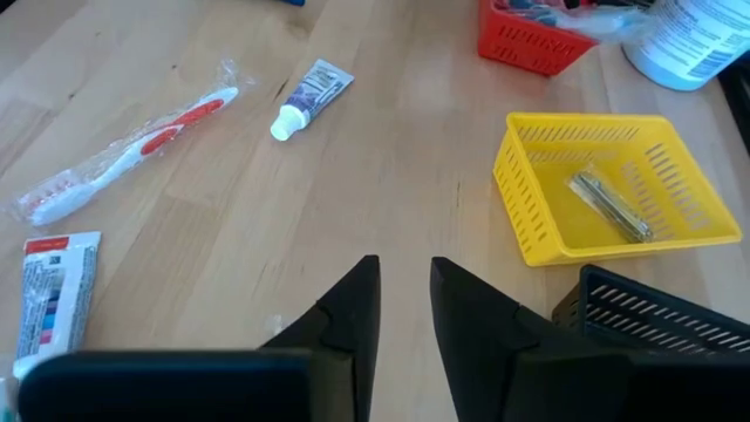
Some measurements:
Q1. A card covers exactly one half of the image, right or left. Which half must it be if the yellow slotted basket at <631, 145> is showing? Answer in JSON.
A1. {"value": "left"}

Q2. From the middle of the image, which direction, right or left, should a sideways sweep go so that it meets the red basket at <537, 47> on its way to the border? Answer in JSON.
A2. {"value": "right"}

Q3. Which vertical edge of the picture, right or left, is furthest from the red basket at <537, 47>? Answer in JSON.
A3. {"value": "left"}

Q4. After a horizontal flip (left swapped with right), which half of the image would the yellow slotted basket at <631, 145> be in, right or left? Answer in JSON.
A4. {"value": "left"}

